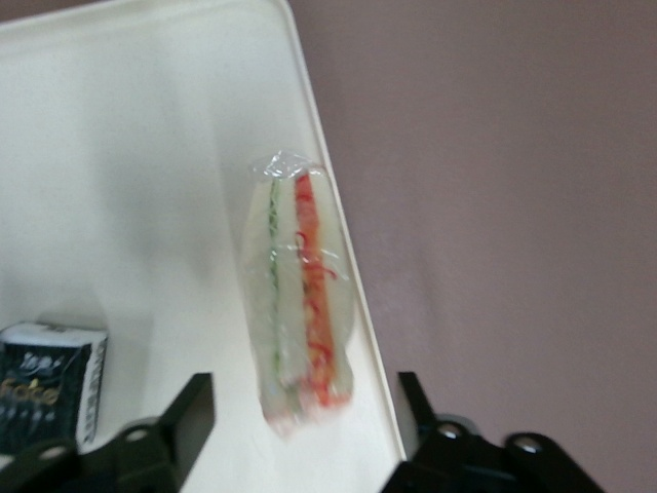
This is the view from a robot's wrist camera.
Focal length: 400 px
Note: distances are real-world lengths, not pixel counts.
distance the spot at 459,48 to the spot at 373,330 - 19.6 cm
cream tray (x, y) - 134,154
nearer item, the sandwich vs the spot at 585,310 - the sandwich
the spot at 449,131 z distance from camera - 26.3 cm
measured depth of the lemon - lemon not found
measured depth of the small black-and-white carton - 22.4 cm
